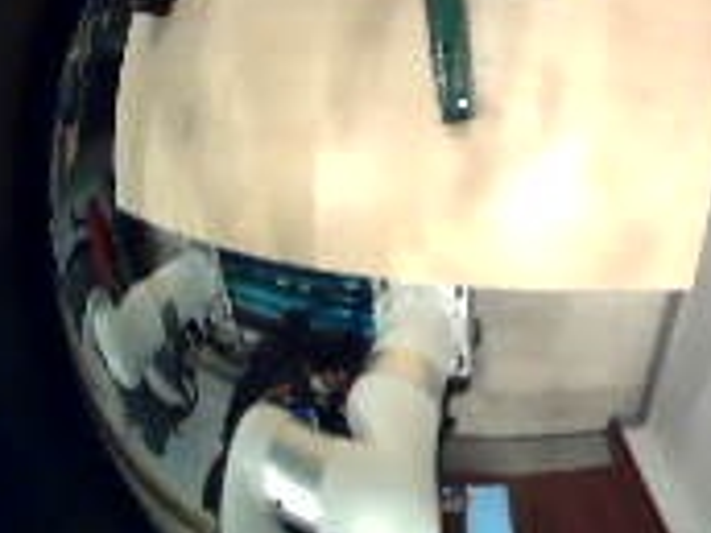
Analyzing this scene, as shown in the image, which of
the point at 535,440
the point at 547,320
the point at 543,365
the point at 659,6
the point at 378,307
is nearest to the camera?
the point at 659,6

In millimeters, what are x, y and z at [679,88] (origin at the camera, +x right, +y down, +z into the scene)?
(319, -200, 171)

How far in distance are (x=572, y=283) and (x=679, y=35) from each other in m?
0.350

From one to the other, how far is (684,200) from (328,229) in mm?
457

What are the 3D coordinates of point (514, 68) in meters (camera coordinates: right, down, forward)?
(0.137, -0.207, 0.263)

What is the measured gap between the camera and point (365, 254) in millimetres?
428

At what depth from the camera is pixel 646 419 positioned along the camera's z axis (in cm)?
103.1

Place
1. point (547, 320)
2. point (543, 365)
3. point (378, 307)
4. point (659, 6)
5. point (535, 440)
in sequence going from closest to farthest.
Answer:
point (659, 6) → point (378, 307) → point (547, 320) → point (543, 365) → point (535, 440)

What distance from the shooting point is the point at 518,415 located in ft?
4.476

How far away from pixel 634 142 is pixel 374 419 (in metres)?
0.392

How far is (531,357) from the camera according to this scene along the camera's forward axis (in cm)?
117.7

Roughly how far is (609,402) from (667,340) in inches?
18.48

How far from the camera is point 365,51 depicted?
0.335 m

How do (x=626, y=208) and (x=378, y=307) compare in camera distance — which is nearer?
(x=626, y=208)

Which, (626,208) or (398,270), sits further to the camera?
(398,270)

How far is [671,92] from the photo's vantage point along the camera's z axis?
7.05 inches

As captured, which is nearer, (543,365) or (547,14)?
(547,14)

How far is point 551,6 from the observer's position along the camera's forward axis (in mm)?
218

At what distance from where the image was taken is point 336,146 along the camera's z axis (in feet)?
1.281

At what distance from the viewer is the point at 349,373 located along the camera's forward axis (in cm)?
61.3

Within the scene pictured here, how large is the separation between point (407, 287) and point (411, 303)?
25 mm

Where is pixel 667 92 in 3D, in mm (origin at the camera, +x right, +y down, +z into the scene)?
(305, -193, 182)

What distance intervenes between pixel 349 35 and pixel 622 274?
0.448 meters
